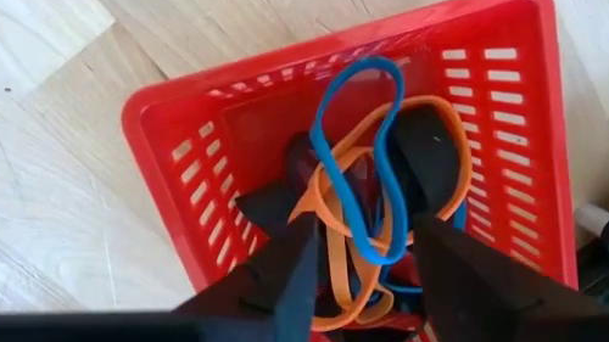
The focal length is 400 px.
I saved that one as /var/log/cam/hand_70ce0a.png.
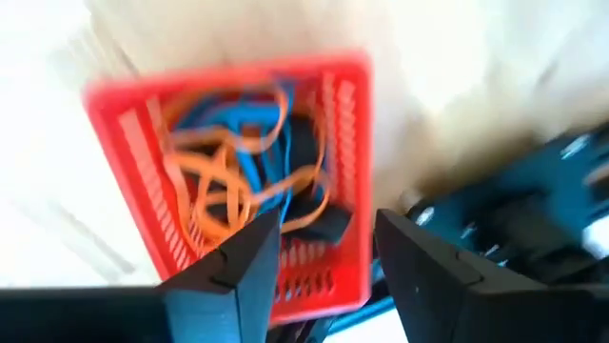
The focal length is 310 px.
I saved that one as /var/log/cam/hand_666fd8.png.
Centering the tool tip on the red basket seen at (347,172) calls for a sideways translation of 13 millimeters to the right.
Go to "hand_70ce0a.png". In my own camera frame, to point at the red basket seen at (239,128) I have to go up.
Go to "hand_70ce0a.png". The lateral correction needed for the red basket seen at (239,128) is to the left.
